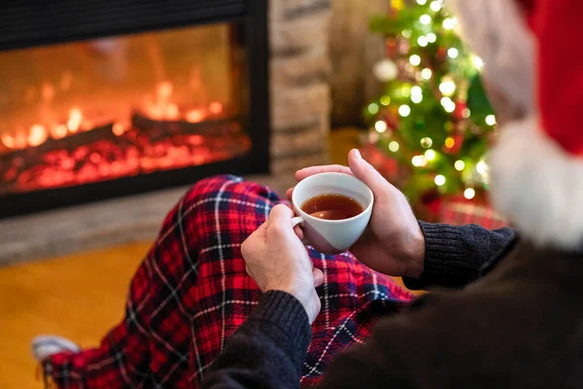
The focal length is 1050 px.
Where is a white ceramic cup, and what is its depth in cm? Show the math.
Position in the image: (331, 228)
Edge pixels: (330, 173), (333, 253)
Size in the image = sqrt((333 - 330)^2 + (253 - 173)^2) = 80 px
Actual size: about 9.0 cm
Distance from the camera = focal length * actual size / size in the image = 1050 * 9.0 / 80 = 118.1 cm
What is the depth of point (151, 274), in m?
1.425
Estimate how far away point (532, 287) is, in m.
0.914
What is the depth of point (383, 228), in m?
1.247
